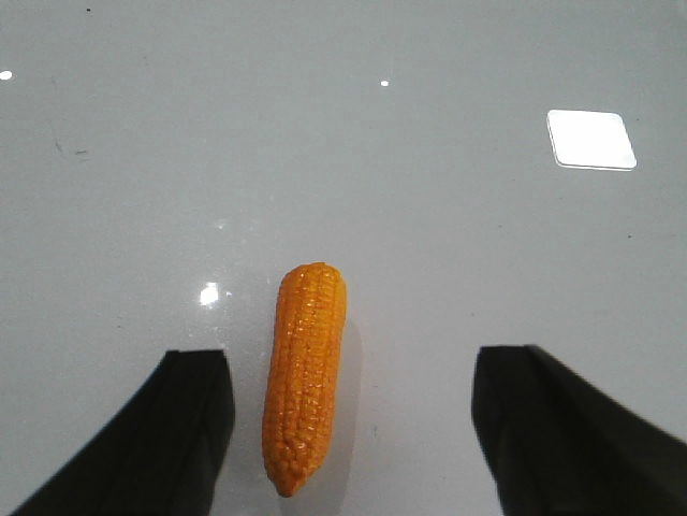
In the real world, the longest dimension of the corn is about 5.2 inches.
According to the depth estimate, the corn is 12.5 inches from the camera.
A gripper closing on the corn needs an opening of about 1.5 inches.
